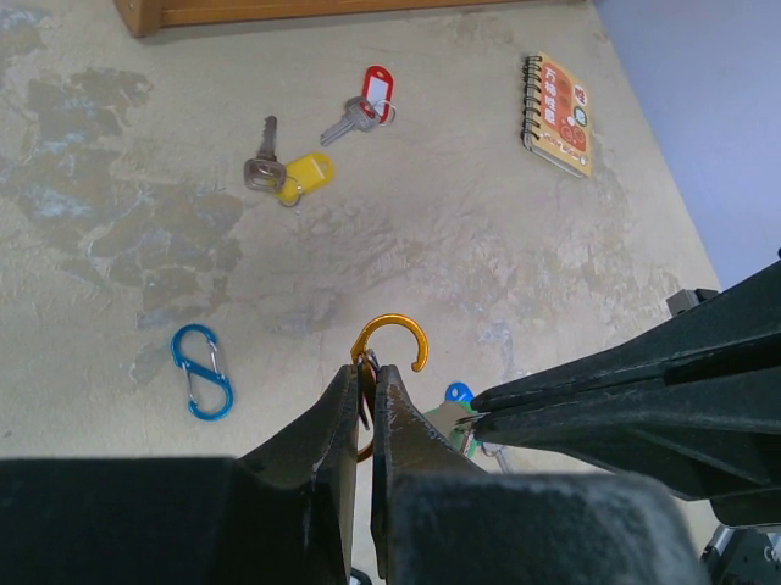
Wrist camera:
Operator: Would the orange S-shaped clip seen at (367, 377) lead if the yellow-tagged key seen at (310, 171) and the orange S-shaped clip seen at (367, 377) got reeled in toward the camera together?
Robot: Yes
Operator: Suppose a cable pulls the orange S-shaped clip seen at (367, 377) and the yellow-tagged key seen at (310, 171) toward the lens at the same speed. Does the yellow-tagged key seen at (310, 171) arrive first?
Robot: No
